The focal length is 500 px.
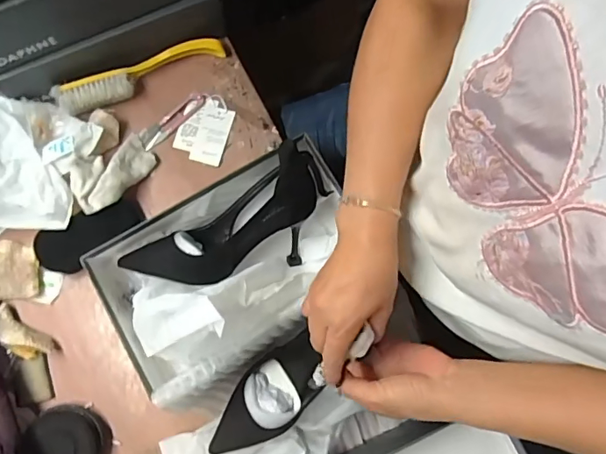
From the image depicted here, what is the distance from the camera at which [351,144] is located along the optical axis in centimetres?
43.8

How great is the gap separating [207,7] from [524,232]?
1.606 ft

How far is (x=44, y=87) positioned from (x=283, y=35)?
638 millimetres

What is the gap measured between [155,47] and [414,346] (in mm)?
489

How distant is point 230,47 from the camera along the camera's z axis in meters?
0.695

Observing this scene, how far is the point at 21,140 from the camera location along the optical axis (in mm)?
596

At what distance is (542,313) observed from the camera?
1.066 ft

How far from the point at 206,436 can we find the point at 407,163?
1.260 feet

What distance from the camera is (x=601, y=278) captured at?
26.9 cm

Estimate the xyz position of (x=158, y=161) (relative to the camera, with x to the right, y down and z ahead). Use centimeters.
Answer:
(-19.4, -8.7, 65.2)

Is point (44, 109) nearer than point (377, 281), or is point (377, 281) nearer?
point (377, 281)

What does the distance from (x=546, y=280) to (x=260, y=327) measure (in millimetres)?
294

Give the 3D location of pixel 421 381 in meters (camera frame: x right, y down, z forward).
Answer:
(0.105, 0.138, 0.451)

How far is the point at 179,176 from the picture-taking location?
651 mm

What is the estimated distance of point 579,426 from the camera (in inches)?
15.44

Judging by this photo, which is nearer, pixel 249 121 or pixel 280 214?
pixel 280 214

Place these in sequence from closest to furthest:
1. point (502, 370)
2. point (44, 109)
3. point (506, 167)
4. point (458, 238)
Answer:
point (506, 167), point (458, 238), point (502, 370), point (44, 109)

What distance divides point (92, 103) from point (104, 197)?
13.4 cm

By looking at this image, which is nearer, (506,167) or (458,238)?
(506,167)

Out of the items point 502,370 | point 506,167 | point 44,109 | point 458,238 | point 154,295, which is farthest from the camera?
point 44,109

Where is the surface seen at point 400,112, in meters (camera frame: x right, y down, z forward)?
(0.079, -0.094, 0.416)

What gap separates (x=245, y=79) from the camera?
0.683 m

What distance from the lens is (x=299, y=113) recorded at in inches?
27.60
